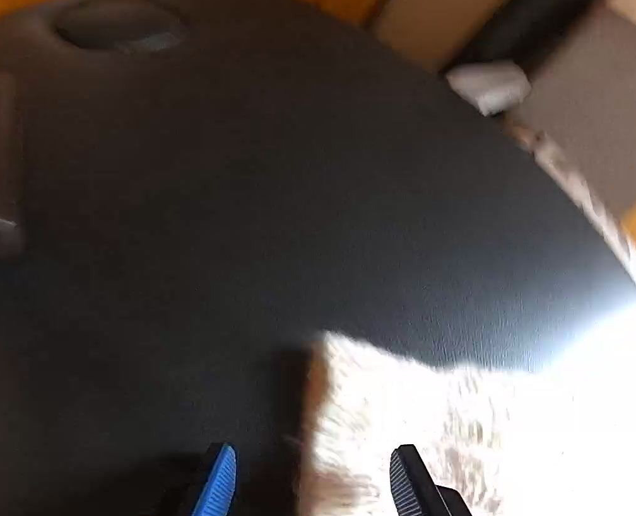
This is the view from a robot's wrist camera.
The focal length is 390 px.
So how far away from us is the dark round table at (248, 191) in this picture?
20.4 cm
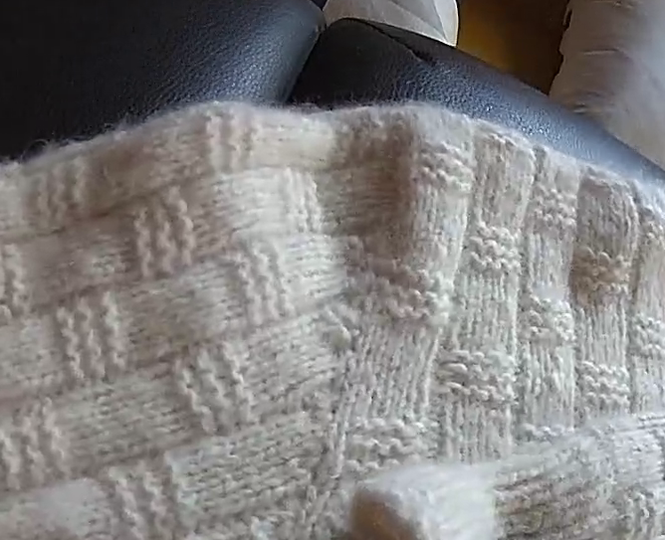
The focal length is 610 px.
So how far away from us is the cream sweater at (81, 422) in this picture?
10.3 cm
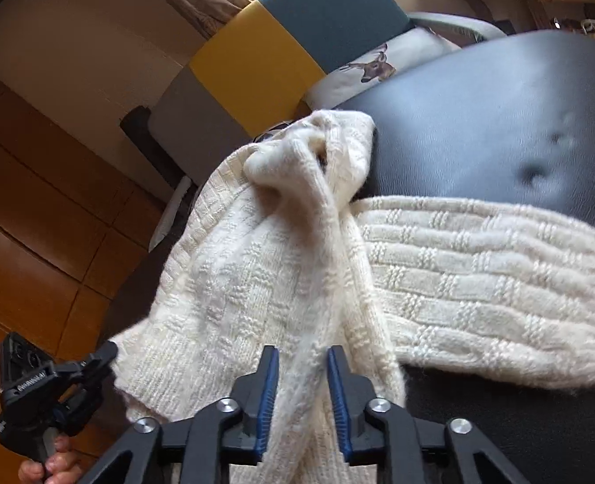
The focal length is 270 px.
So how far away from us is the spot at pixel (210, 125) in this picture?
101.0 cm
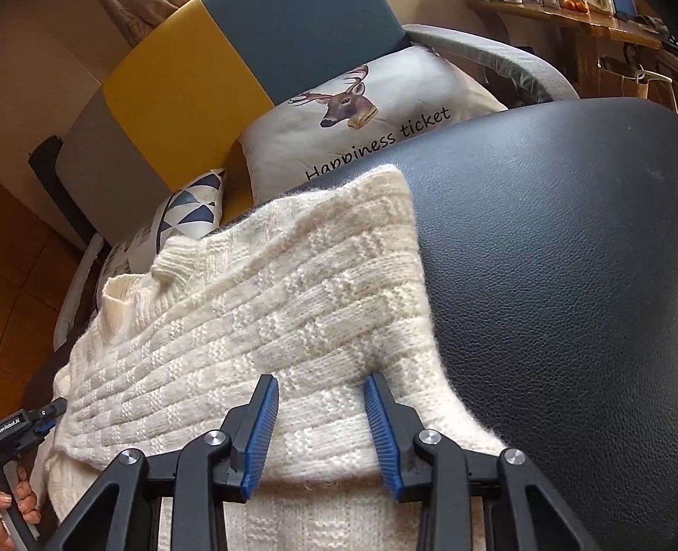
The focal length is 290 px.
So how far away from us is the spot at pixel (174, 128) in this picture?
61.8 cm
